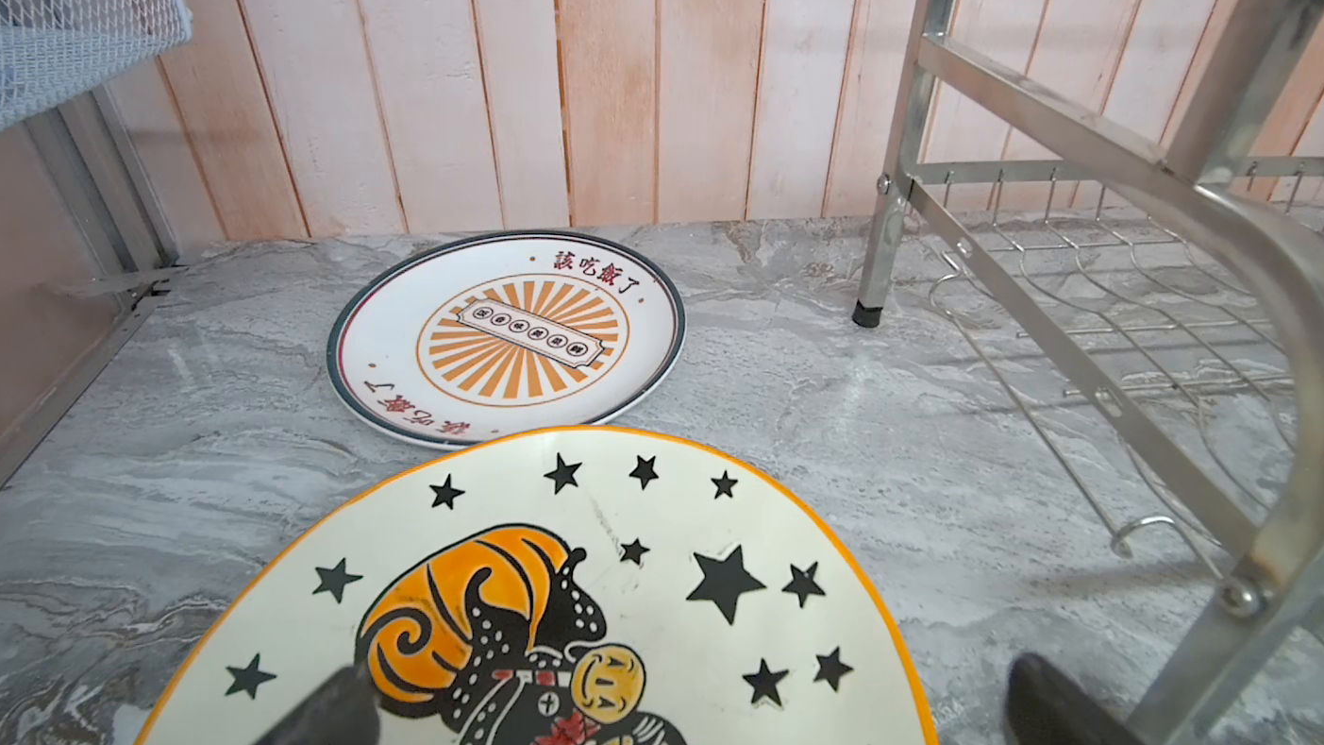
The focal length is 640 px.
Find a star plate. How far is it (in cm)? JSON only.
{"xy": [633, 610], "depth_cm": 22.2}
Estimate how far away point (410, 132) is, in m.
0.436
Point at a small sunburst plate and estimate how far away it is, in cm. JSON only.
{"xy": [506, 336], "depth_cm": 34.3}
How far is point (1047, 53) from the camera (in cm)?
48.4
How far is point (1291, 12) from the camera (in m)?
0.142
